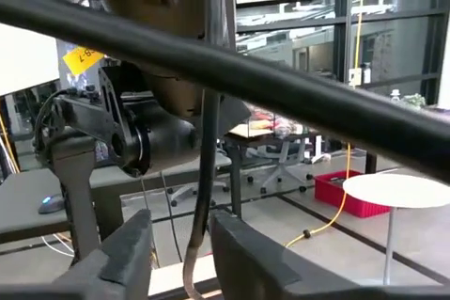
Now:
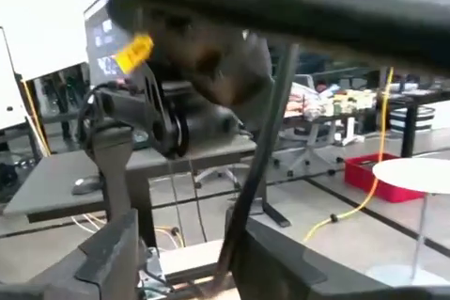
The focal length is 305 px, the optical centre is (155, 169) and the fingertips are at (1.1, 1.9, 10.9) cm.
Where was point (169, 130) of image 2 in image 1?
[129, 142]
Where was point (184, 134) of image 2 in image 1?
[145, 146]
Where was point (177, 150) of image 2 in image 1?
[137, 163]
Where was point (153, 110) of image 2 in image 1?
[112, 120]
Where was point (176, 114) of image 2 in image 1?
[136, 125]
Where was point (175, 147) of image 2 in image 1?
[135, 160]
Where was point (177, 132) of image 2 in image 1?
[137, 144]
